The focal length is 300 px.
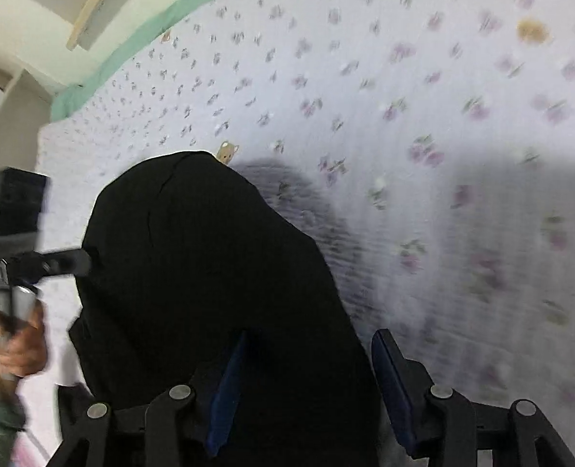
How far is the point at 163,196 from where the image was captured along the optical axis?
168mm

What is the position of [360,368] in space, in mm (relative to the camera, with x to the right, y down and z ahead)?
(32, 60, 119)

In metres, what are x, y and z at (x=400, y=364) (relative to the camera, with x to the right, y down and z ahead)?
(0.038, 0.044, 0.088)

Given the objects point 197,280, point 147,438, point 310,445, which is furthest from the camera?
point 197,280

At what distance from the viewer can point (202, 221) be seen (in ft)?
0.51

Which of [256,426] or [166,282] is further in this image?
[166,282]

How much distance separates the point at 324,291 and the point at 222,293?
0.171ft

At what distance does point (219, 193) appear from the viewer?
160 mm

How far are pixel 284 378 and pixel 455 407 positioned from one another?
3.03 inches

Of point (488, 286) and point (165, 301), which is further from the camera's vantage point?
point (165, 301)

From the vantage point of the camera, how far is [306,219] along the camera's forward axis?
0.16 metres

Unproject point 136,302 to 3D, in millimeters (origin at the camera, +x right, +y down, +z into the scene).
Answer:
(-93, 40, 160)

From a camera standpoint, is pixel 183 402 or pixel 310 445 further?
pixel 310 445

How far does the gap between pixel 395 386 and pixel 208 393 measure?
0.193 ft

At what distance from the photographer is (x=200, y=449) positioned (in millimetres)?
59

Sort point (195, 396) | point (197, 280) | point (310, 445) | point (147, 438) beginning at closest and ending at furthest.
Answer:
1. point (147, 438)
2. point (195, 396)
3. point (310, 445)
4. point (197, 280)

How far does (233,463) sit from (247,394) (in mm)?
38

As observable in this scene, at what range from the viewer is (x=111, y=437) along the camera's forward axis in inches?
2.11

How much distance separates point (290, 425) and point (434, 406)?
72mm

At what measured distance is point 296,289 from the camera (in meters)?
0.14

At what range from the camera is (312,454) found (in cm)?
10.5

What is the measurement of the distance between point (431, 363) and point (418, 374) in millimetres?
31

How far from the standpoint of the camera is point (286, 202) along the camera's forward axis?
173mm
